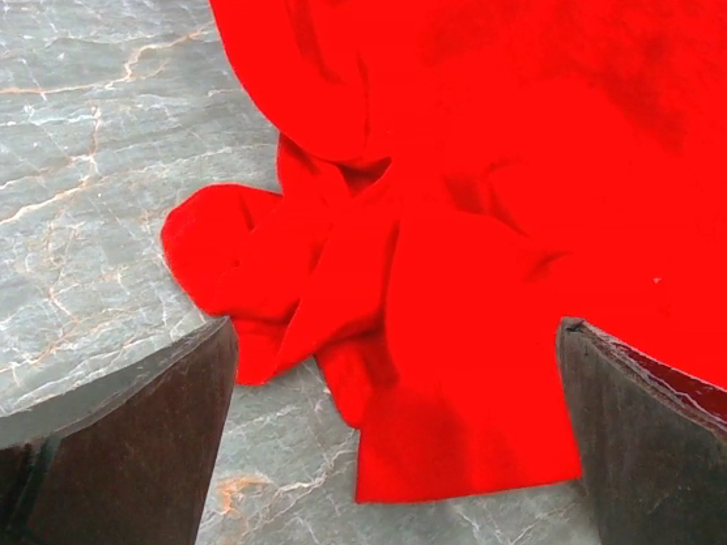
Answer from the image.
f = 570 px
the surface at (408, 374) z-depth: 0.215 m.
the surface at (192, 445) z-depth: 0.120 m.
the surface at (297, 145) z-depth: 0.285 m.
